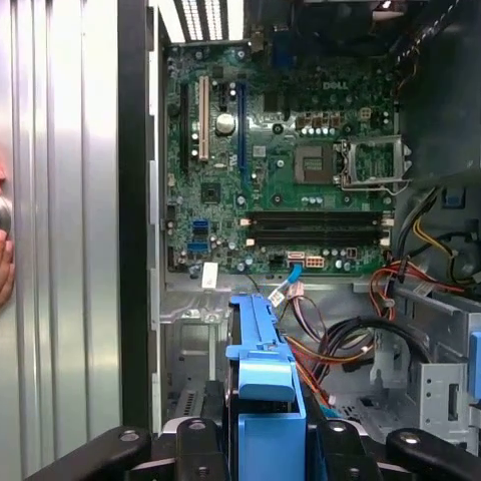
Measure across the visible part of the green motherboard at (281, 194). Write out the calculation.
Actual span ≈ 22.1 cm
Opposite edges: (280, 273), (284, 68)
Apparent span = √((284 - 280)² + (273 - 68)²) = 205 px
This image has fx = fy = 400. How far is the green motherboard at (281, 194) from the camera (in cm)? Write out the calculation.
Depth = focal length × actual span / apparent span = 400 × 22.1 / 205 = 43.1 cm
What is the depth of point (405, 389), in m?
0.401
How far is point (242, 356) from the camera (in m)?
0.135
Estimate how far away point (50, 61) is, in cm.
44.0
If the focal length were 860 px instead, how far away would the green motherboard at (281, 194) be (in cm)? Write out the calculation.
Depth = focal length × actual span / apparent span = 860 × 22.1 / 205 = 92.7 cm
